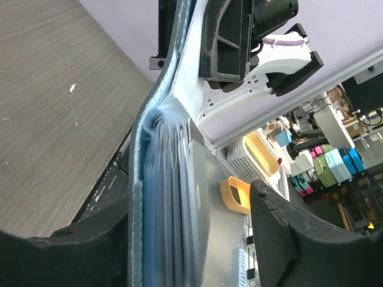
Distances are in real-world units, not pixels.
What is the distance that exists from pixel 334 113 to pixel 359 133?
4971 mm

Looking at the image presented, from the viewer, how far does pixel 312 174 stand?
16.780ft

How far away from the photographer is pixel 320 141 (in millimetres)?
1435

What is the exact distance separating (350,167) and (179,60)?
5.424 meters

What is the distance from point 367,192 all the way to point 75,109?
18.601 ft

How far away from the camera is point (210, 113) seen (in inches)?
23.24

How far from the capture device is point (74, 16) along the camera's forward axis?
0.717m

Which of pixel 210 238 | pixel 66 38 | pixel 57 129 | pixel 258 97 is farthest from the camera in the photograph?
pixel 210 238

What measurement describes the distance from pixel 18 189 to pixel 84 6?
1.891 feet

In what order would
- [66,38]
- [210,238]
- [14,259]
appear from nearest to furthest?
[14,259]
[66,38]
[210,238]

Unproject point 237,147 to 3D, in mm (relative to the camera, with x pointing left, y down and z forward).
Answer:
(-173, 13, 1017)

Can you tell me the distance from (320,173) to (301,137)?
3.878 meters

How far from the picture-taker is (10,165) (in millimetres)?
417

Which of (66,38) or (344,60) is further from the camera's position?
(344,60)

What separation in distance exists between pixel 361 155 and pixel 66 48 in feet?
18.719

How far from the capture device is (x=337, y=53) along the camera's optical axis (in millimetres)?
752

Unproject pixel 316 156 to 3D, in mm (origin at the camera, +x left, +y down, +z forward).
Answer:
(-2290, 236, 4792)

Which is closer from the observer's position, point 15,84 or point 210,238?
point 15,84

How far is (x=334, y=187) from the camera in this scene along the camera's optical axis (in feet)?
17.083

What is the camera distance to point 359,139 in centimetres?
521.4

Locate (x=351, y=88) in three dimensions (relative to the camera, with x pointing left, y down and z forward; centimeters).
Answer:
(-56.4, -19.4, 91.7)

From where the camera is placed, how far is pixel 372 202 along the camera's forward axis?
4.743 metres

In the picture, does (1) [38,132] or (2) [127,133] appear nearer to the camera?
(1) [38,132]
